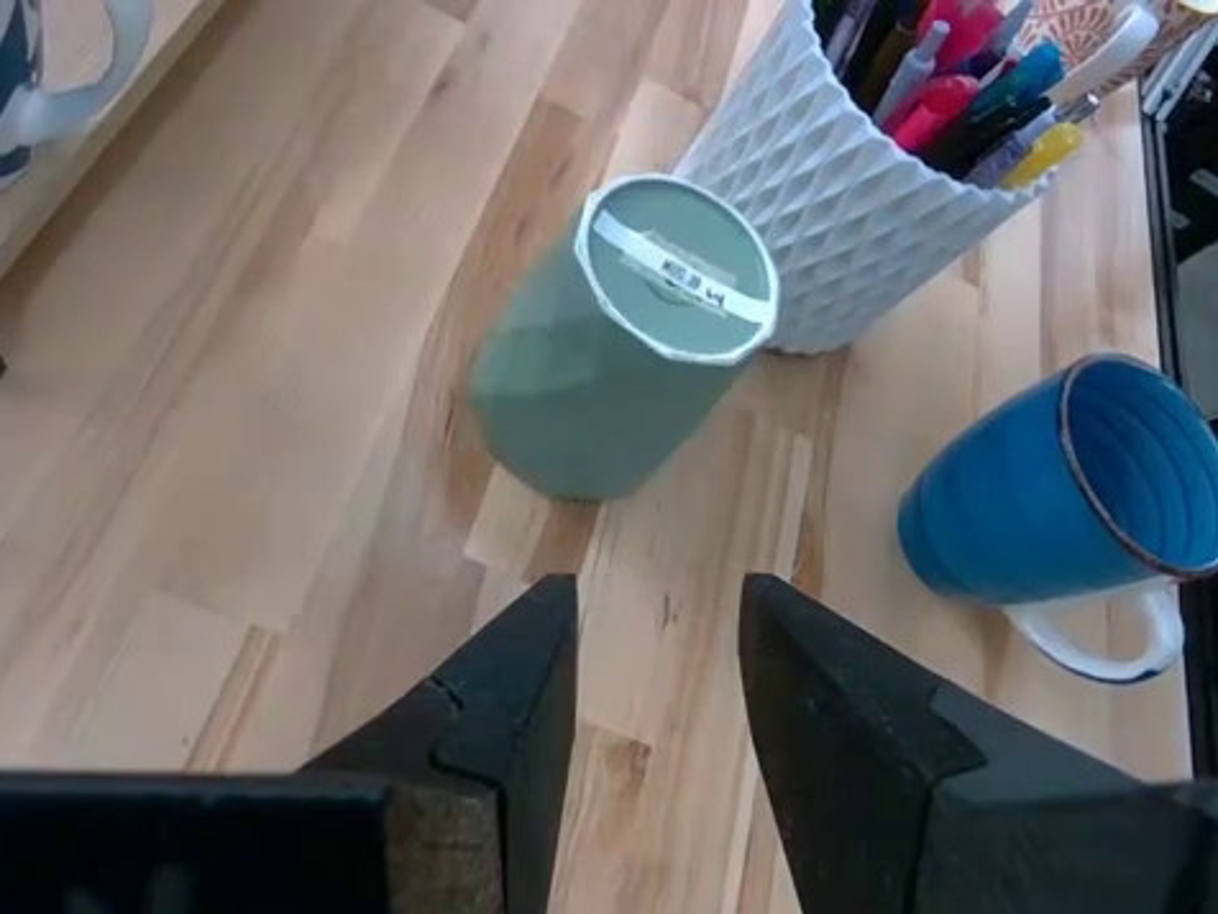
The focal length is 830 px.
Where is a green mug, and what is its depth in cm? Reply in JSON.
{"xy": [625, 336], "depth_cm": 24.0}
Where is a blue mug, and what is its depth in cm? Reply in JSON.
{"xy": [1068, 508], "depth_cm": 28.6}
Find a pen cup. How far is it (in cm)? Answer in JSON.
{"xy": [863, 221], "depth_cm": 30.3}
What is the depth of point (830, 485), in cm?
37.5
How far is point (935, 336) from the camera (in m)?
0.439
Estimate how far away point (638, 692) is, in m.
0.305
